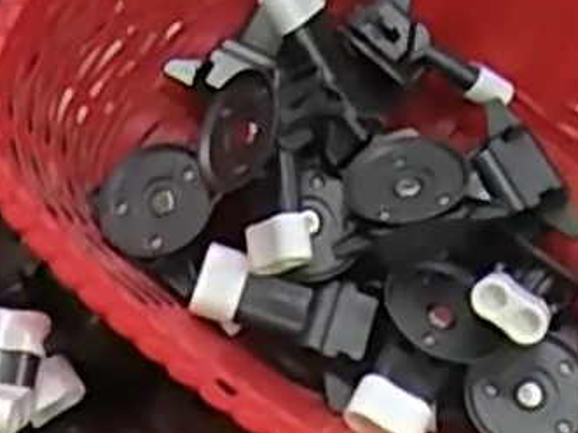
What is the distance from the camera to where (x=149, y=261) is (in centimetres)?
42.1

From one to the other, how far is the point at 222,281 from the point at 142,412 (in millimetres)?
57

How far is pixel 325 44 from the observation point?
439 mm

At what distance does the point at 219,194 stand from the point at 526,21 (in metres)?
0.130

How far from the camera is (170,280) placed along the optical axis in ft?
1.386

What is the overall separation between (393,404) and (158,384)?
0.095 m

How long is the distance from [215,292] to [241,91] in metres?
0.070

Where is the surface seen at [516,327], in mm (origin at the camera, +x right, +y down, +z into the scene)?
(71, 35, 381)

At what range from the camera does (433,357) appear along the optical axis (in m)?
0.400

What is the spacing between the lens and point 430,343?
1.312ft

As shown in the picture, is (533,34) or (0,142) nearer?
(0,142)

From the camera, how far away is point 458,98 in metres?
0.461

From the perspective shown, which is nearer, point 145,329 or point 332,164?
point 145,329

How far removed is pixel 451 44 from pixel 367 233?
0.364ft

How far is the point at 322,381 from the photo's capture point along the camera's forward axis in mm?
428

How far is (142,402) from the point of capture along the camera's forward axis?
1.434 feet

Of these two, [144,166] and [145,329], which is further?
[144,166]

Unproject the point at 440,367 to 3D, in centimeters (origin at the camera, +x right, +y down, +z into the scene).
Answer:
(5.0, 5.0, 40.2)

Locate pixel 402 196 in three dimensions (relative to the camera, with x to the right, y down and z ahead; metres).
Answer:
(0.038, -0.007, 0.412)

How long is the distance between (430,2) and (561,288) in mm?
124

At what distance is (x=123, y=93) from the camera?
472 millimetres
